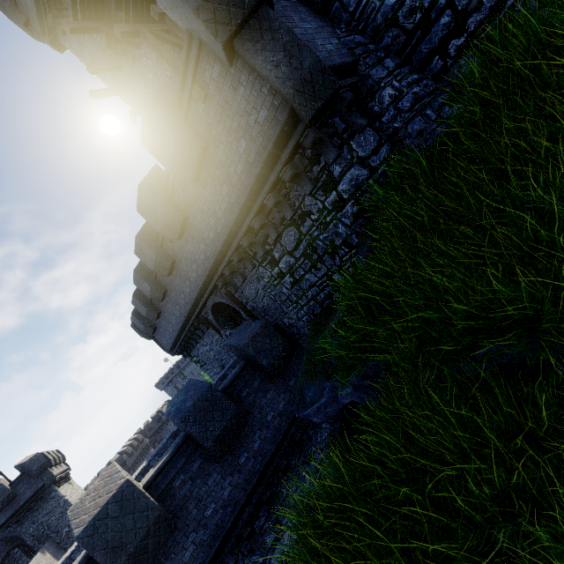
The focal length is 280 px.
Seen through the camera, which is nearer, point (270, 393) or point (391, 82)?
point (391, 82)

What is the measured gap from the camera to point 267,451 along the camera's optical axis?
921 cm

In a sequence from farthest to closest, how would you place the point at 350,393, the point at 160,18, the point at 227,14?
1. the point at 160,18
2. the point at 227,14
3. the point at 350,393

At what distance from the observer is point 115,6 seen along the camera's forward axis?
11859mm

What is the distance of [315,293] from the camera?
9.20 metres

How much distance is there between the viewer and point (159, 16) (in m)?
8.65

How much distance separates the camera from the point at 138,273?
14055 mm

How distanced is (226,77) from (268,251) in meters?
4.72

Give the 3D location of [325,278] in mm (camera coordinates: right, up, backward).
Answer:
(1321, 120, -8539)

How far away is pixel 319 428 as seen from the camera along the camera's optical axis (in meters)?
10.9

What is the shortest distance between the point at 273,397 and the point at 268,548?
420 cm

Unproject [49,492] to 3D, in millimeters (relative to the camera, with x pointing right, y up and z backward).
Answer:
(-22027, -19937, -26750)

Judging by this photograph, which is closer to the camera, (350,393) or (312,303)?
(350,393)

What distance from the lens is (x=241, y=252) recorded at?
32.6ft

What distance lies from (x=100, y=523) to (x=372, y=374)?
727cm

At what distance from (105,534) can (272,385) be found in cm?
569

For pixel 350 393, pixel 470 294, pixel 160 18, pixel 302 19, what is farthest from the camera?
pixel 160 18

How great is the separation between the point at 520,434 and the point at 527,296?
140 cm

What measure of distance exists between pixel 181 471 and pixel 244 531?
2555 millimetres

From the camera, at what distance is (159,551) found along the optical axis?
6930 millimetres

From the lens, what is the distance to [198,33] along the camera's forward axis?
18.3ft

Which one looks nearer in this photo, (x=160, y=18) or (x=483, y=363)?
(x=483, y=363)

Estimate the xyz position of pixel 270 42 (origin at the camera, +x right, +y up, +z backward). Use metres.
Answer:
(-0.22, 4.45, -5.25)
